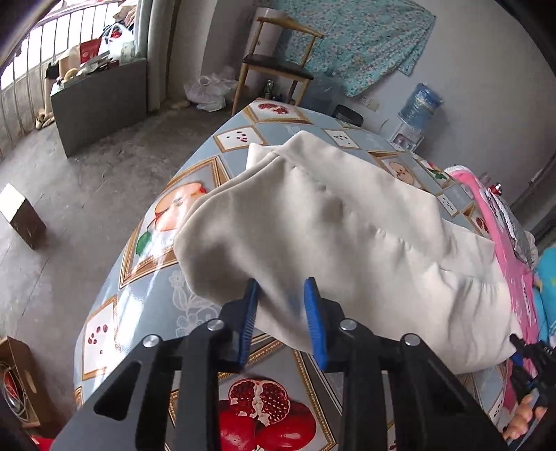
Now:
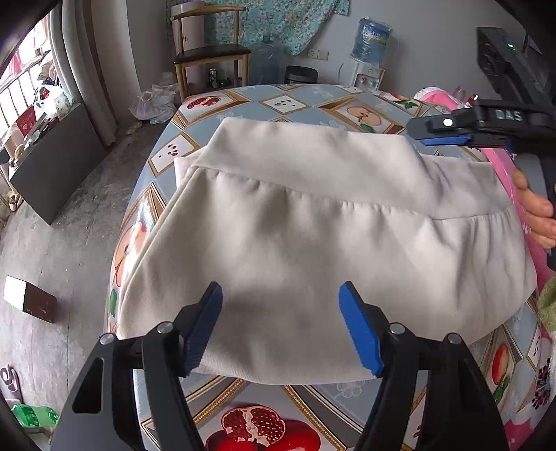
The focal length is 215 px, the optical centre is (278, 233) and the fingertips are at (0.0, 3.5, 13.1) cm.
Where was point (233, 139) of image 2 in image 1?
[307, 148]
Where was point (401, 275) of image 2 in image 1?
[409, 298]
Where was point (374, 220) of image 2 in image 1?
[398, 250]
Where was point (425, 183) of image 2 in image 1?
[439, 238]
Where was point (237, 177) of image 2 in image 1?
[310, 176]
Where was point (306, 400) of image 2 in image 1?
[314, 385]
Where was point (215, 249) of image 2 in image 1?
[283, 220]
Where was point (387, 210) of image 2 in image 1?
[408, 247]
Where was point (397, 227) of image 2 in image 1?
[413, 262]
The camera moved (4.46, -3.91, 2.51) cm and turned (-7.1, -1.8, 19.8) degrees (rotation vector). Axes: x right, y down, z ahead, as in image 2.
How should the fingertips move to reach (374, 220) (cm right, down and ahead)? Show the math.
Same point in image 1: (398, 250)
Lens distortion: too large to triangulate
Depth ≈ 15.7 cm
Right of the camera ≈ 7.6 cm
Down from the camera ≈ -1.1 cm
Offset = (right, down, depth) - fingertips = (7.6, -1.1, 15.7) - (0.0, 3.5, 13.1) = (7.6, -4.6, 2.6) cm
Between the fingers? no
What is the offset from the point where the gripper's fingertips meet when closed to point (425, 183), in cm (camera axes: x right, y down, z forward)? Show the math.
Same point in image 1: (439, 238)
Lens distortion: too large to triangulate
Depth ≈ 18.0 cm
Right of the camera ≈ 15.3 cm
Down from the camera ≈ -5.3 cm
Offset = (right, down, depth) - fingertips = (15.3, -5.3, 18.0) - (0.0, 3.5, 13.1) = (15.3, -8.8, 4.9) cm
Between the fingers? no
